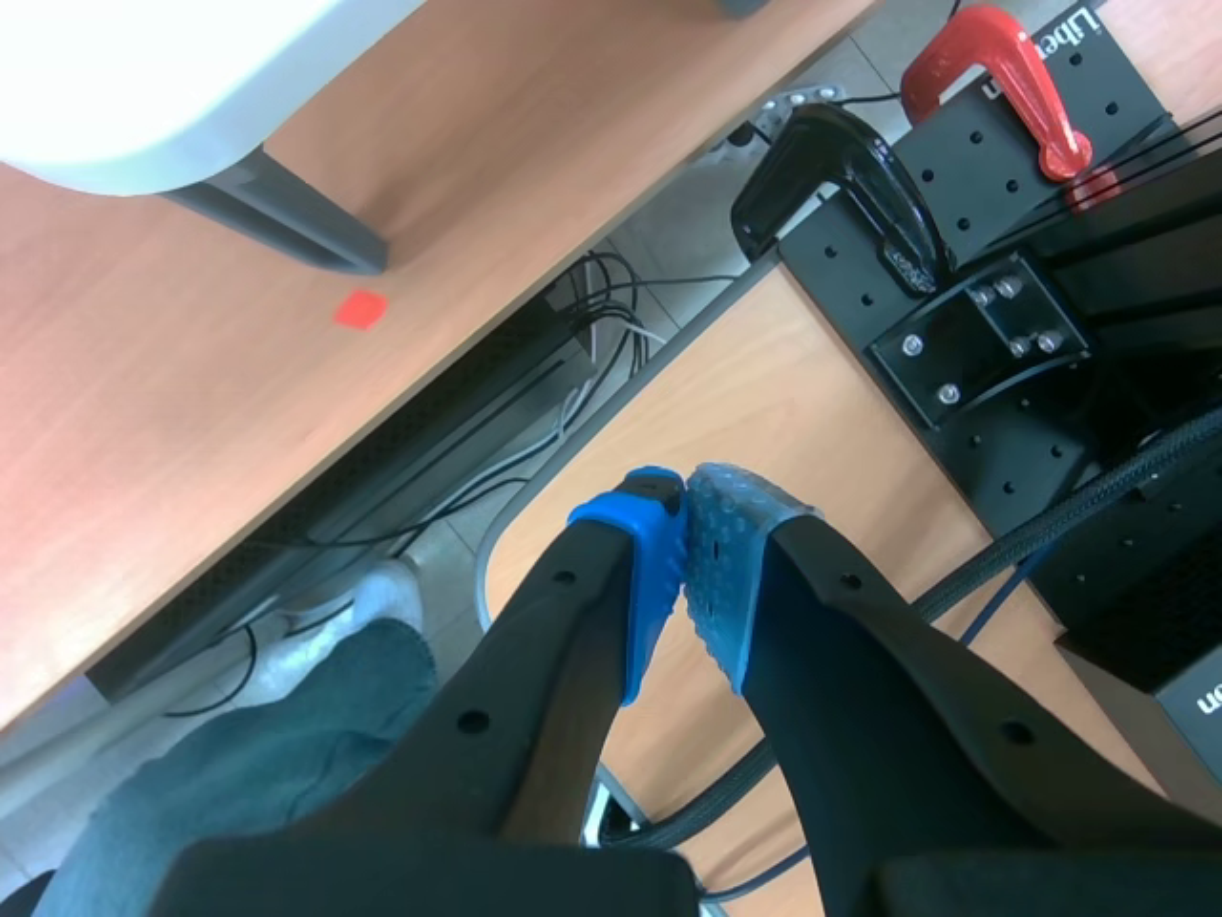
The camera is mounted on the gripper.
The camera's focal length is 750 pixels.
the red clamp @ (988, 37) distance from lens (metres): 0.352
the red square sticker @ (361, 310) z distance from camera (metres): 0.403
